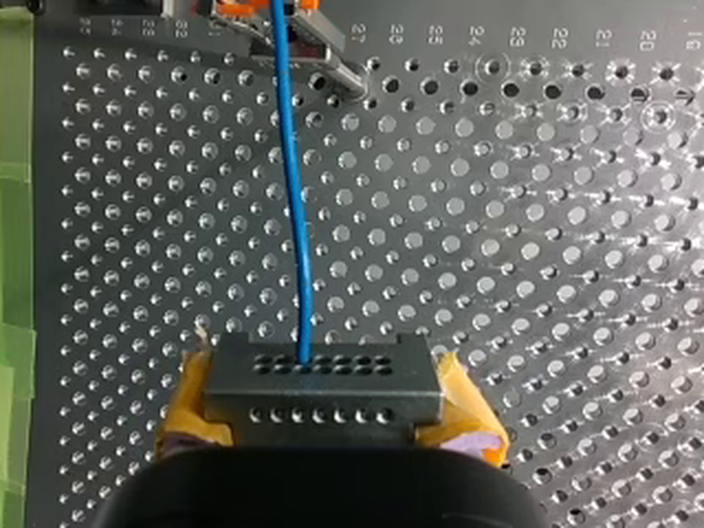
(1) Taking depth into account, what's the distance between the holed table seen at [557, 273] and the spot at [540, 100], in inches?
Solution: 3.5 in
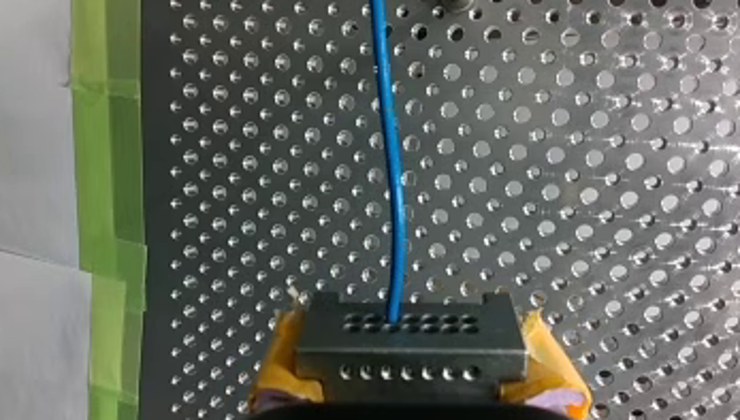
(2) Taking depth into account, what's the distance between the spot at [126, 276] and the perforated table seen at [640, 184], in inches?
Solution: 12.8 in
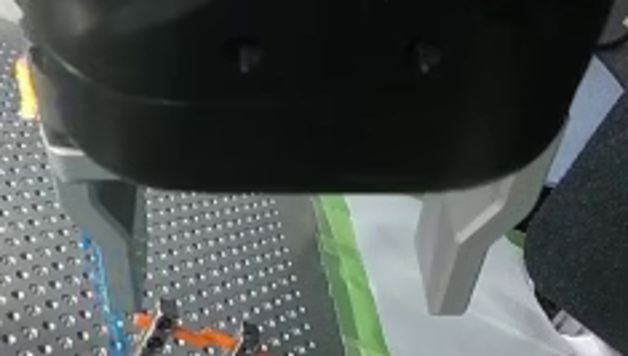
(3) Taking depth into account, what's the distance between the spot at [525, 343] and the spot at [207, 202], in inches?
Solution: 13.4 in
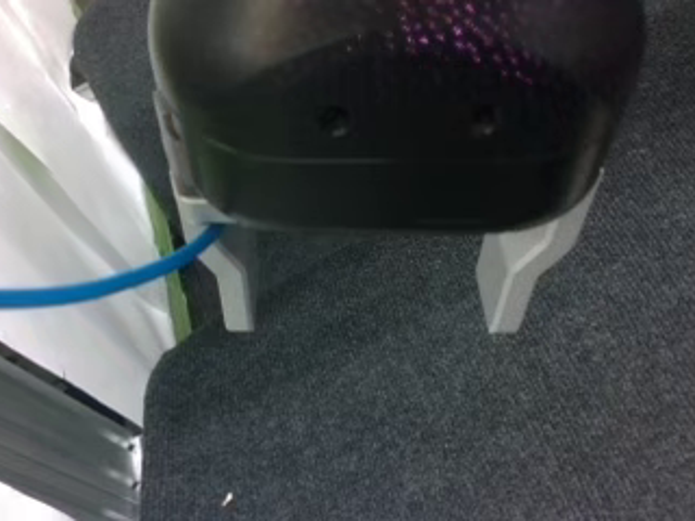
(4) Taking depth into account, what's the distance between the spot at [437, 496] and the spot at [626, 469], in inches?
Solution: 4.6 in
